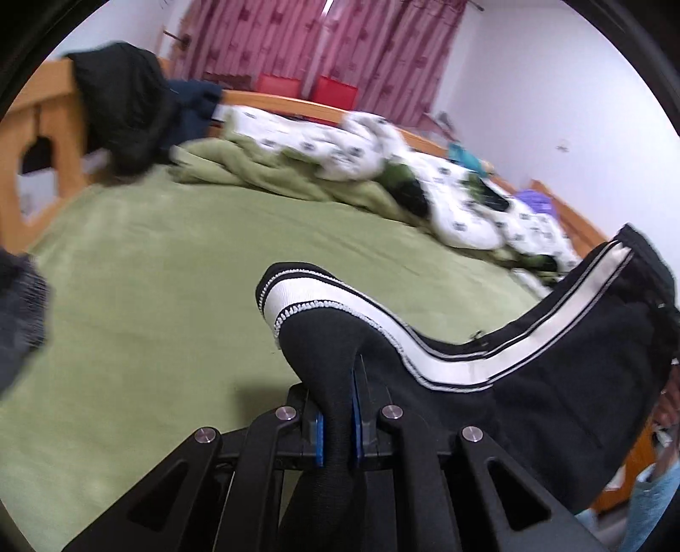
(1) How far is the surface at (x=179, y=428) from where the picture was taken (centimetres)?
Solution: I'd estimate 19.9 centimetres.
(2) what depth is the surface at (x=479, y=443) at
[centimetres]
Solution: Close to 6.0 centimetres.
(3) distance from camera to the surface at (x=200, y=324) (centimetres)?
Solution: Around 29.9 centimetres.
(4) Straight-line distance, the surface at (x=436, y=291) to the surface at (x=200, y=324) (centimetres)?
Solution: Somewhere around 44.4 centimetres.
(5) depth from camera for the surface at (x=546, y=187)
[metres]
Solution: About 1.094 metres from the camera.
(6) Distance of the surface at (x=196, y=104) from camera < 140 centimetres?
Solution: yes
